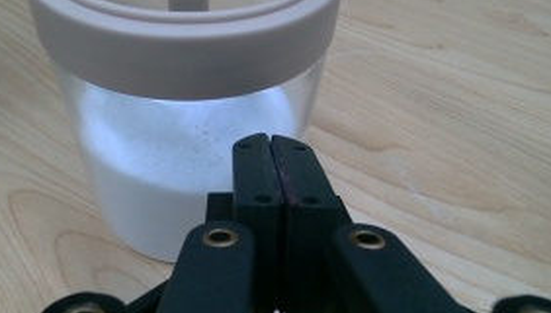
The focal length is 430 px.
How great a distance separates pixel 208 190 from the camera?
0.10m

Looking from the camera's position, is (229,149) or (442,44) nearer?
(229,149)

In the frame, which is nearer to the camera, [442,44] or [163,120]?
[163,120]

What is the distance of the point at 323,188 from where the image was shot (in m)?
0.09

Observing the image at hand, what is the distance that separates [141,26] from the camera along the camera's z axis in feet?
0.26

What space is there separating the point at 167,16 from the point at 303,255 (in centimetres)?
5.3

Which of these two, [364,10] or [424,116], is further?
[364,10]

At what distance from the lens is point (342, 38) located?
0.850ft

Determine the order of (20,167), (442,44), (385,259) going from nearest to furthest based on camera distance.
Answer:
(385,259) → (20,167) → (442,44)

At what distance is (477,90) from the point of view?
237 mm

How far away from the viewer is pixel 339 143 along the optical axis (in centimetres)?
19.7

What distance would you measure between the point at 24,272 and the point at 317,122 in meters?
0.14

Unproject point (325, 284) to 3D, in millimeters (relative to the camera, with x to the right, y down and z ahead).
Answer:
(9, 24, 80)

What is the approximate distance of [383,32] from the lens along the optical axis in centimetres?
26.8

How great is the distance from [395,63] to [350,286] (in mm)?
202

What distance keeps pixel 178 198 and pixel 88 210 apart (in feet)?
0.21

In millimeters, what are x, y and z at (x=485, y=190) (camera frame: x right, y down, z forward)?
(88, 14, 188)

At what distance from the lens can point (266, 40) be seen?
3.38 inches

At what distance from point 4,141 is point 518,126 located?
0.791ft

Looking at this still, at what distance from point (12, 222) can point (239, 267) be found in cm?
12.4

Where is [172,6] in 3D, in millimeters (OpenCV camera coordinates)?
(-38, -55, 152)

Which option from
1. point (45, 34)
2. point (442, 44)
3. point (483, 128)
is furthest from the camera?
point (442, 44)

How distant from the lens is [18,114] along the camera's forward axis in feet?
0.61
